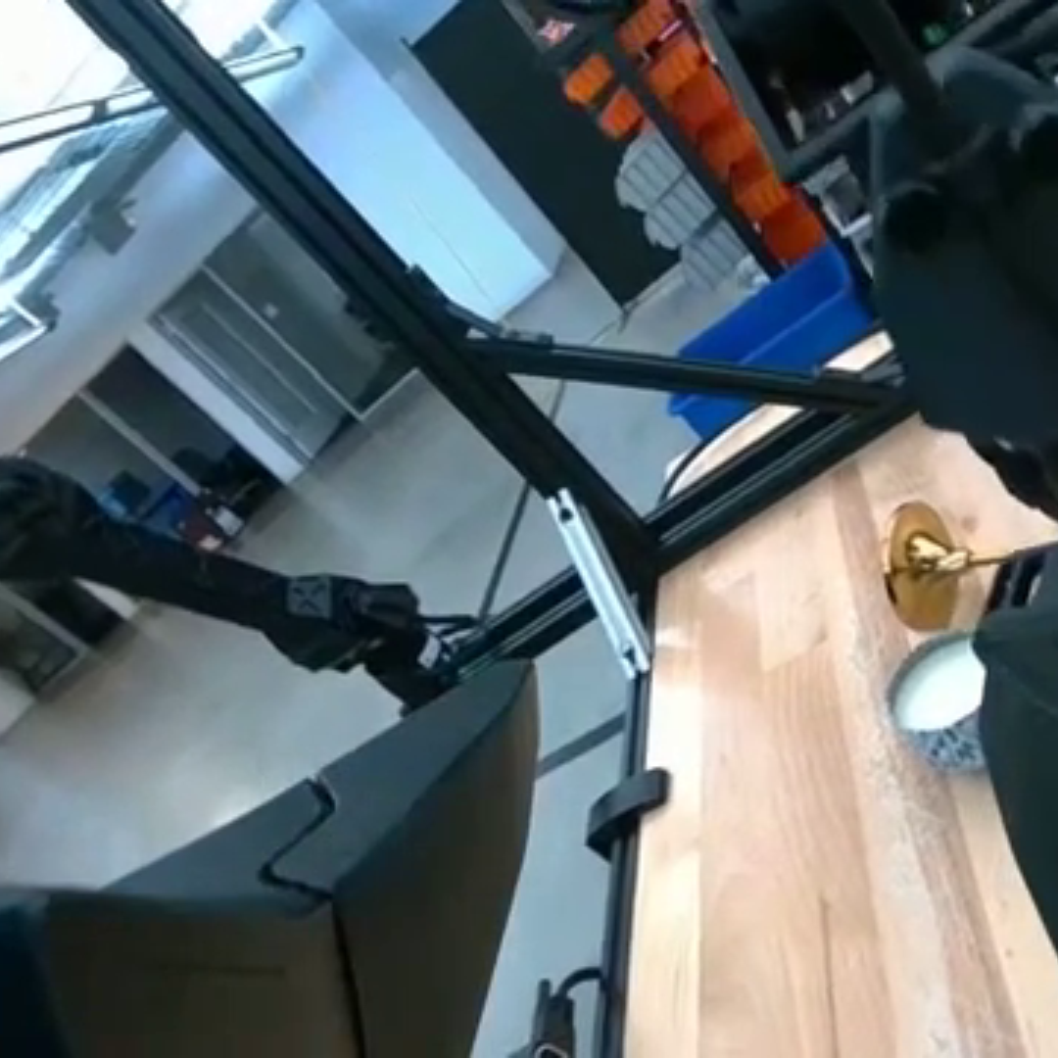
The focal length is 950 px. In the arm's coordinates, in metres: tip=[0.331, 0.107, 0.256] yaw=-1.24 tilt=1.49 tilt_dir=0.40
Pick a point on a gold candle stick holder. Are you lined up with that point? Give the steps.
Gold candle stick holder: pixel (933, 562)
Going straight down, the gripper lands: below the image
Offset right in the image ≈ -0.013 m
Offset up in the image ≈ 0.320 m
Image right, in the arm's axes = (cos(yaw), sin(yaw)) = (cos(-1.24), sin(-1.24)) = (0.325, -0.946)
Image up, in the arm's axes = (-sin(yaw), cos(yaw)) = (0.946, 0.325)
Move = offset right × image right + offset up × image up = -0.013 × (0.325, -0.946) + 0.320 × (0.946, 0.325) = (0.298, 0.116) m
Target = tip + move = (0.331, 0.107) + (0.298, 0.116) = (0.629, 0.223) m
Length of the move = √(0.298² + 0.116²) = 0.320 m
Lined up (within 0.02 m)? 0.320 ≥ 0.02, so no
